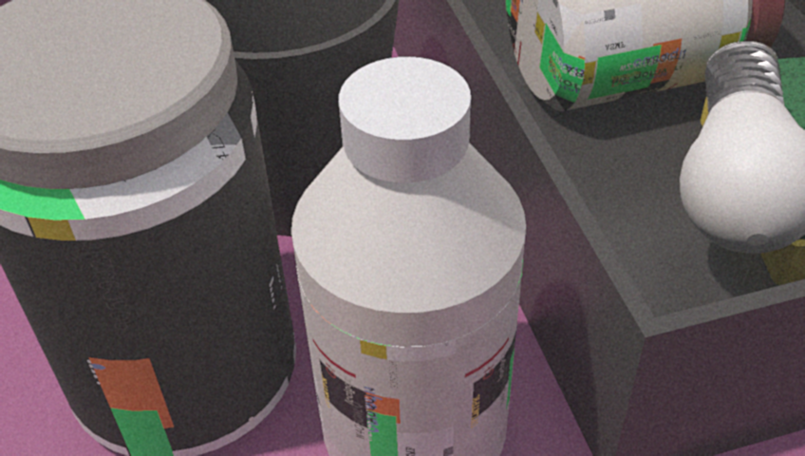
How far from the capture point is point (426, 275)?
226mm

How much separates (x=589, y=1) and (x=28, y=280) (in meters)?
0.224

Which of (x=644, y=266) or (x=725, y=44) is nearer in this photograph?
(x=644, y=266)

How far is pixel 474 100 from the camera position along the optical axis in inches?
13.67

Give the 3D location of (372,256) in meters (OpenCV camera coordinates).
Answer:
(-0.007, 0.007, 0.226)

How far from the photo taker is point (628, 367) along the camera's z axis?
0.849 ft

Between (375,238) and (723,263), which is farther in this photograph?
(723,263)

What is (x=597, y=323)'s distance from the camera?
27.5 cm

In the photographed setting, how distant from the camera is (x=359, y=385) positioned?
10.04 inches

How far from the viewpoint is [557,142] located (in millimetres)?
405

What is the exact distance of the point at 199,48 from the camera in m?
0.236

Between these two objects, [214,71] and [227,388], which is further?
[227,388]

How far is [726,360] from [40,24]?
20.3cm

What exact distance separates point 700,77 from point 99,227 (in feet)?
0.878

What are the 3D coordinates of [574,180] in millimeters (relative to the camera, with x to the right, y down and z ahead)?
(70, -19, 389)

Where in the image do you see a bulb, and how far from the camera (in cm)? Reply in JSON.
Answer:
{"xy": [746, 156], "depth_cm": 29.9}

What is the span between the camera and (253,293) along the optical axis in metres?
0.275

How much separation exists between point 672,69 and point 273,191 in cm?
16.7
